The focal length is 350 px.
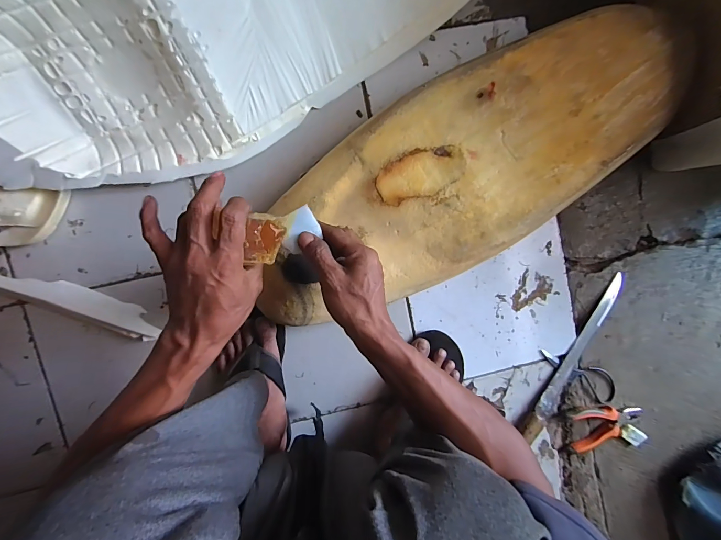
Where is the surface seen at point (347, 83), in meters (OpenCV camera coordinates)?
(-0.021, -0.296, 0.557)

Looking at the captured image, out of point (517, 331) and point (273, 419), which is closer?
point (273, 419)

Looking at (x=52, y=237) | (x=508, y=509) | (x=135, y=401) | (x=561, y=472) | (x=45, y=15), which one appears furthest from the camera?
(x=561, y=472)

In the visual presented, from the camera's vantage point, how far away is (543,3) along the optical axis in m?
0.58

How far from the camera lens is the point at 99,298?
548 mm

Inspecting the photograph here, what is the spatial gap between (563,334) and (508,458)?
0.38m

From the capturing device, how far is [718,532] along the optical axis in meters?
0.66

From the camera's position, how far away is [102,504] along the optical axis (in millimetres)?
190

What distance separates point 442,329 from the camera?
2.017 ft

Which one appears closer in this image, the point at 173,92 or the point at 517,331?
the point at 173,92

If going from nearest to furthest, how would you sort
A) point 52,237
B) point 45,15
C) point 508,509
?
point 508,509
point 45,15
point 52,237

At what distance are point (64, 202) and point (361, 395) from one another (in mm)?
556

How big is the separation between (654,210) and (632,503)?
1.906ft

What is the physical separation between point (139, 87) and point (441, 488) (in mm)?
591

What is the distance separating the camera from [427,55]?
0.58m

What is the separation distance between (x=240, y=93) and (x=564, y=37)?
46.7 centimetres

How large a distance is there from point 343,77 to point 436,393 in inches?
18.88

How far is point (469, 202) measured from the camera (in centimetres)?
51.9

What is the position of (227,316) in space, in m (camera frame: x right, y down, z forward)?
(-0.127, 0.045, 0.336)

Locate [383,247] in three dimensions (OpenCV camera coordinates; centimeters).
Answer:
(3.3, -3.3, 51.4)

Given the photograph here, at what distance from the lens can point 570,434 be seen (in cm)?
66.9

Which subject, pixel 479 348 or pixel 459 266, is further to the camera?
pixel 479 348

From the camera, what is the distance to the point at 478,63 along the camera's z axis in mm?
506
